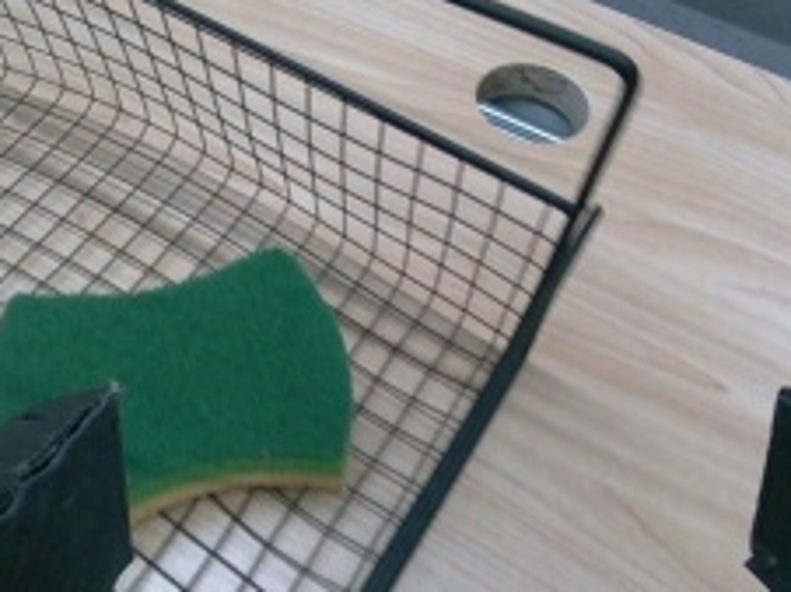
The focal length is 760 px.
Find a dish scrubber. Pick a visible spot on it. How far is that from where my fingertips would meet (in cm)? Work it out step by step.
Where the fingertips would meet: pixel (437, 418), depth ≈ 11.2 cm
Dish scrubber: pixel (222, 348), depth ≈ 21.9 cm
Forward = object depth - fingertip depth = 21.9 - 11.2 = 10.7 cm
Right of the fingertips ≈ -5.3 cm
Down from the fingertips ≈ -1.4 cm
Distance = sqrt(forward^2 + right^2 + down^2) = sqrt(10.7^2 + (-5.3)^2 + (-1.4)^2) = 12.0 cm
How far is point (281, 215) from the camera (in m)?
0.277
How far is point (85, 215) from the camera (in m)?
0.272
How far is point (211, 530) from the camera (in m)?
0.220
